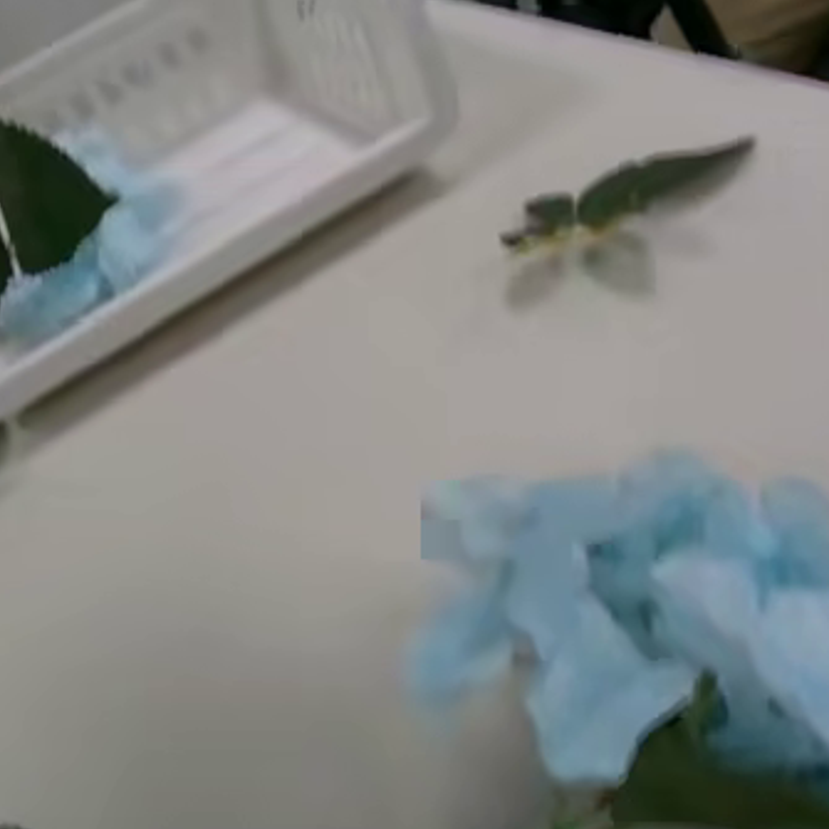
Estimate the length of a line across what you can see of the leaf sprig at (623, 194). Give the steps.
True size: about 13.6 cm
Endpoints: (504, 239), (750, 148)
Size in the image = sqrt((750 - 504)^2 + (239 - 148)^2) = 262 px
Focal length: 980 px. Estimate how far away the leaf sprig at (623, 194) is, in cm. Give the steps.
Depth = focal length * true size / size in the image = 980 * 13.6 / 262 = 50.9 cm
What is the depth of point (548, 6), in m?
1.094
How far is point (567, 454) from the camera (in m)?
0.410
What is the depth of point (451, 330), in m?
0.497
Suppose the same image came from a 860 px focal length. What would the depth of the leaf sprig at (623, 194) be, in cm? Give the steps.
Depth = focal length * true size / size in the image = 860 * 13.6 / 262 = 44.6 cm
